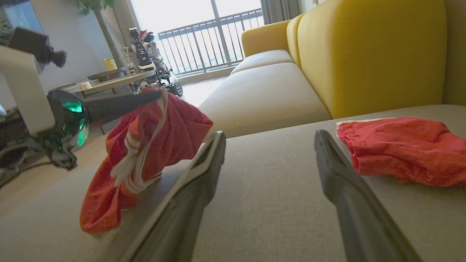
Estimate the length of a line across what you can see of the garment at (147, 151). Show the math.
Real span ≈ 21.7 cm
Endpoints: (91, 234), (182, 100)
Span in pixels = √((182 - 91)² + (234 - 100)²) = 162 px
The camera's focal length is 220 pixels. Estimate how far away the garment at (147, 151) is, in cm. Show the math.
Distance = focal length × real span / span in pixels = 220 × 21.7 / 162 = 29.5 cm
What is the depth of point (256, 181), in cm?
35.1
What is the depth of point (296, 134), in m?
0.48
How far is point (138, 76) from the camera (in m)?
2.37
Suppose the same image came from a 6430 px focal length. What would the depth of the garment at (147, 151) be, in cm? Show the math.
Distance = focal length × real span / span in pixels = 6430 × 21.7 / 162 = 861.3 cm
